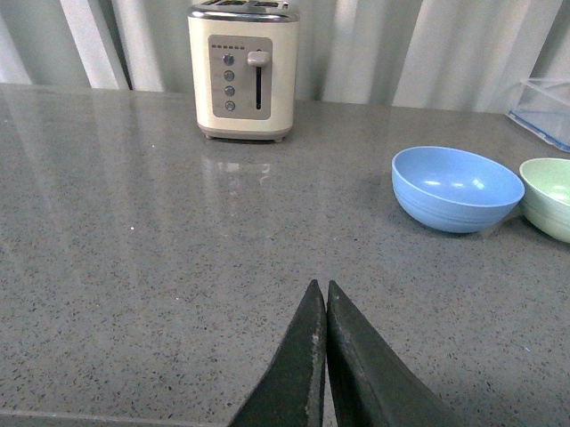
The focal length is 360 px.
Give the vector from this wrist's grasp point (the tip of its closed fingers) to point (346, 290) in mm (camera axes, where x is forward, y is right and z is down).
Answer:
(205, 45, 40)

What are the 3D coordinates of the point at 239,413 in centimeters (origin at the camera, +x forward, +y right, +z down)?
(5.8, -0.7, 3.2)

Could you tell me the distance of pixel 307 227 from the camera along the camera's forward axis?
1.251ft

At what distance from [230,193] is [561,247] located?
36.9 centimetres

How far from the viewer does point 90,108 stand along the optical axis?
0.677 metres

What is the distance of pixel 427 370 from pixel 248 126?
404 millimetres

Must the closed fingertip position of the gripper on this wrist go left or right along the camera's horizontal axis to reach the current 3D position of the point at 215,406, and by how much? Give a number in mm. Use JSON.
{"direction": "left", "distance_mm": 52}

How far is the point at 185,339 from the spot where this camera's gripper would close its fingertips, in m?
0.189

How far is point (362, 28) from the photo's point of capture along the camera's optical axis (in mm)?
678

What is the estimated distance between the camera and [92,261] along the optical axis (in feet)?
1.058

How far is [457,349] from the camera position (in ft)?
0.859

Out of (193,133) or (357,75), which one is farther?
(357,75)

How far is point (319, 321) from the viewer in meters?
0.081

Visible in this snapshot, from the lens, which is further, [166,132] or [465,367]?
[166,132]

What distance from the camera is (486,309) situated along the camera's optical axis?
11.63 inches

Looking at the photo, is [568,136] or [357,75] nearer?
[568,136]

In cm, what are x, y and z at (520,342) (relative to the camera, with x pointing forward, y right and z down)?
(26.9, 18.0, 9.4)

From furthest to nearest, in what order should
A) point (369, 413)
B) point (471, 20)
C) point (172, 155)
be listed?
point (471, 20) > point (172, 155) > point (369, 413)

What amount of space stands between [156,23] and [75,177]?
0.419m

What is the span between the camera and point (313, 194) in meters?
0.440

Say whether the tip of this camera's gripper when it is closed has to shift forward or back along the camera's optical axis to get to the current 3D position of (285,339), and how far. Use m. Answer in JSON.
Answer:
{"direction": "back", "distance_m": 0.027}

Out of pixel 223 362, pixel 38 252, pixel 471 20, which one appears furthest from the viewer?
pixel 471 20

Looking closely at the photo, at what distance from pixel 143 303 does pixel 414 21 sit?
69.7cm

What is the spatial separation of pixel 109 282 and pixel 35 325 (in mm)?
59

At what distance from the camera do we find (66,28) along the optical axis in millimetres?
720

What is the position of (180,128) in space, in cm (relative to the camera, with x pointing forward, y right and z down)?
(61.1, -18.0, -15.6)

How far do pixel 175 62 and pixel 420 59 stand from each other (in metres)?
0.511
